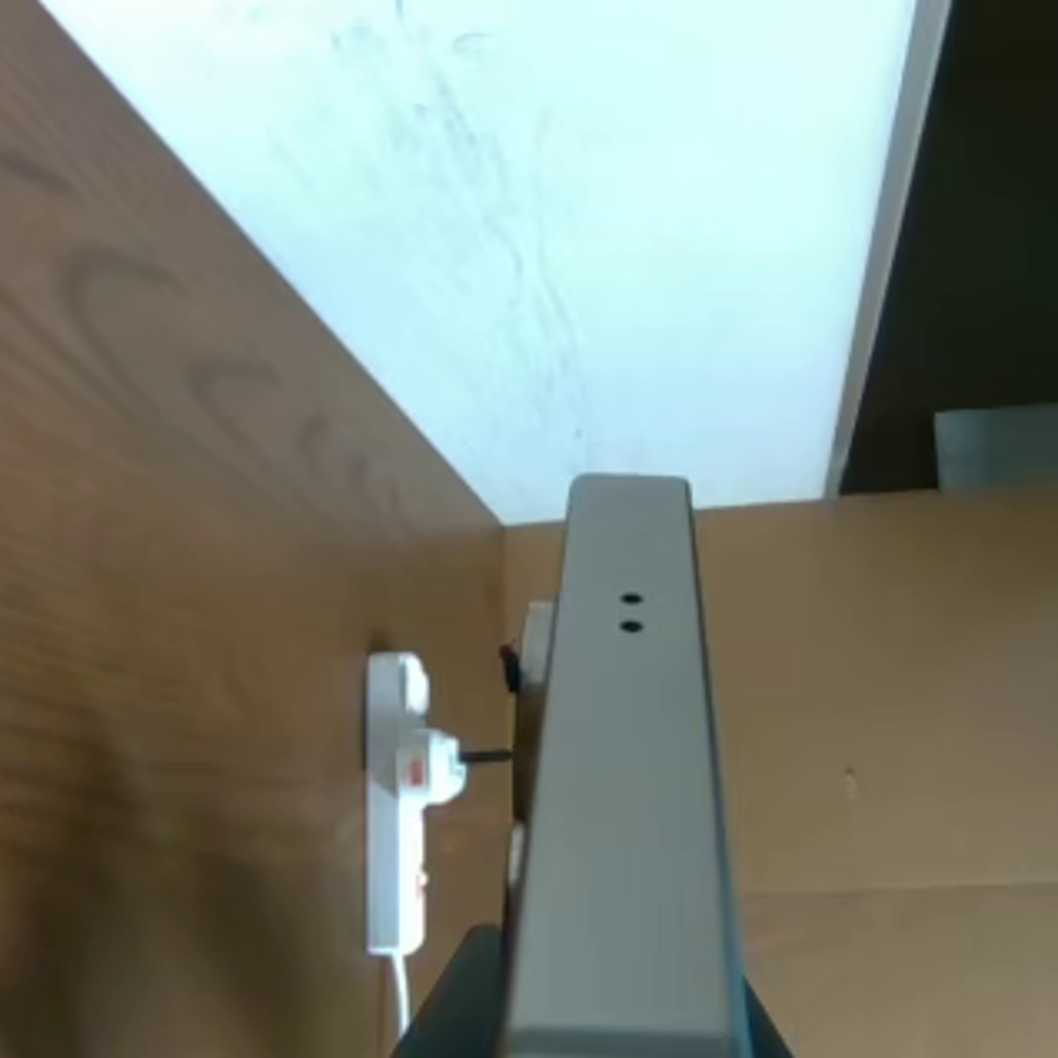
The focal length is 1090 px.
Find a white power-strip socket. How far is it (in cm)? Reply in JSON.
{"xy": [410, 753], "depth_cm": 73.5}
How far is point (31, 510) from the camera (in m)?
0.407
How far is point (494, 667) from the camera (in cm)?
116.7
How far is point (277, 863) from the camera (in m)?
0.600
